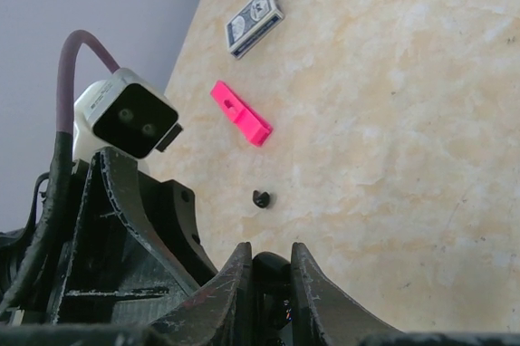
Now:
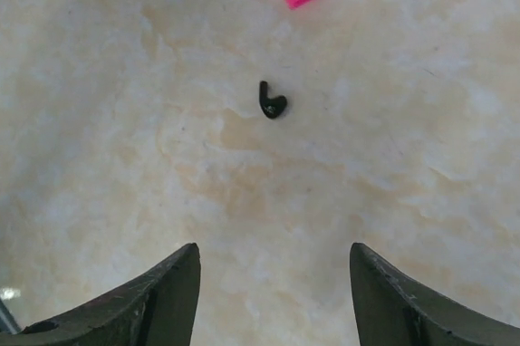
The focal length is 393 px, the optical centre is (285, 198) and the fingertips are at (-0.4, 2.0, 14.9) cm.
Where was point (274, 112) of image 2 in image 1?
[263, 203]
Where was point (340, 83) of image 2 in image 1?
[294, 168]
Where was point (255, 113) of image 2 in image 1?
[257, 210]
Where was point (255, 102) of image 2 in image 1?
[254, 204]
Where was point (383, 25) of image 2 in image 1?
[305, 126]
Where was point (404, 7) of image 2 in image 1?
[312, 112]
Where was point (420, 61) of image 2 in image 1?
[330, 131]
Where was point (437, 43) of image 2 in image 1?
[335, 118]
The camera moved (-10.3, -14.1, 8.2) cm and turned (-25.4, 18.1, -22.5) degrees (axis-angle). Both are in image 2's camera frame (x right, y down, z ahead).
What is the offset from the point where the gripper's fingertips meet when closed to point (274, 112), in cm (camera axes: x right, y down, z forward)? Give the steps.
Match in image 1: (263, 203)
Lens distortion: small
With the camera's turn undone = (263, 203) rotated by (25.4, -18.1, 22.5) degrees = (162, -25)
Parallax in y = -25 - 112 = -137 px
Pixels from centre = -25 - 198 = -223 px
Depth = (focal length * move down - pixels from centre * move ahead) / parallax = (393 * (-14.1) - (-223) * 8.2) / (-137) = (-5541.3 - (-1828.6)) / (-137) = -3712.7 / (-137) = 27.1 cm
Right of the camera = (x - centre x) * depth / focal length = (274 - 285) * 27.1 / 393 = -0.8 cm
Down from the camera = (y - centre y) * depth / focal length = (112 - 198) * 27.1 / 393 = -5.9 cm
From the fingertips = (right, down, depth) - fingertips = (-0.8, -5.9, 27.1) - (-0.4, 2.0, 14.9) = (-0.4, -7.9, 12.2) cm
If I closed now, would that point be between the fingertips? no
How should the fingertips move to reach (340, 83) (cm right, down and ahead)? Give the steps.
Match in image 1: (294, 168)
Lens distortion: small
With the camera's turn undone = (294, 168) rotated by (25.4, -18.1, 22.5) degrees = (212, -49)
Parallax in y = -49 - 83 = -132 px
Pixels from centre = -49 - 198 = -247 px
Depth = (focal length * move down - pixels from centre * move ahead) / parallax = (393 * (-14.1) - (-247) * 8.2) / (-132) = (-5541.3 - (-2025.4)) / (-132) = -3515.9 / (-132) = 26.6 cm
Right of the camera = (x - centre x) * depth / focal length = (340 - 285) * 26.6 / 393 = 3.7 cm
Down from the camera = (y - centre y) * depth / focal length = (83 - 198) * 26.6 / 393 = -7.8 cm
From the fingertips = (right, down, depth) - fingertips = (3.7, -7.8, 26.6) - (-0.4, 2.0, 14.9) = (4.1, -9.8, 11.7) cm
If I closed now, would that point be between the fingertips? no
